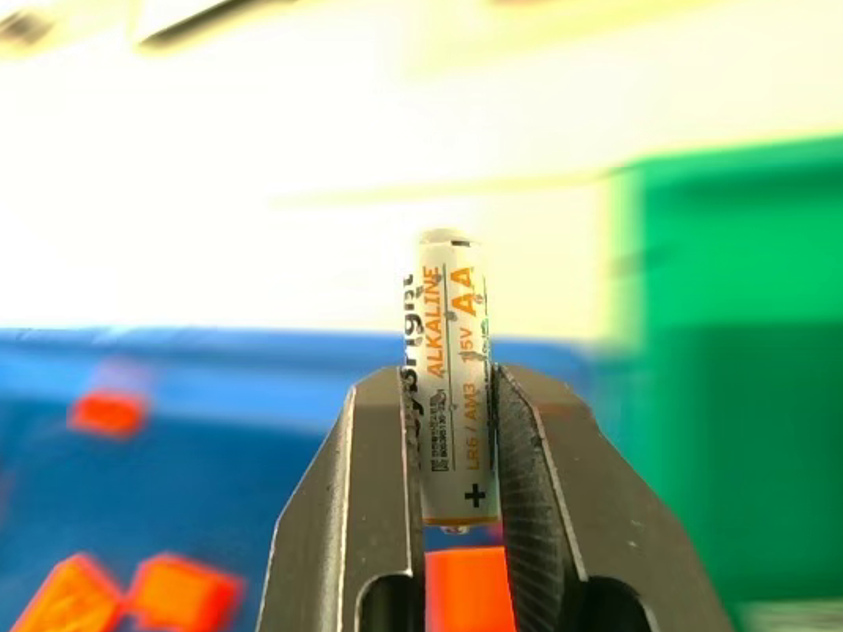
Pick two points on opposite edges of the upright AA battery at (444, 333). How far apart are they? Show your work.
Physical span ~ 4.5 cm
Edges: (440, 229), (453, 526)
Apparent span = sqrt((453 - 440)**2 + (526 - 229)**2) = 297 px
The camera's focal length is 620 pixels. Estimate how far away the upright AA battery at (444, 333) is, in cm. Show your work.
Distance from the camera = focal length * physical span / apparent span = 620 * 4.5 / 297 = 9.4 cm
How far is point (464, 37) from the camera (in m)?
0.298
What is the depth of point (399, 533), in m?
0.060
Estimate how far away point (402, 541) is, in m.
0.059
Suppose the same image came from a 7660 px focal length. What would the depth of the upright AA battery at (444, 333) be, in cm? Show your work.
Distance from the camera = focal length * physical span / apparent span = 7660 * 4.5 / 297 = 116.1 cm
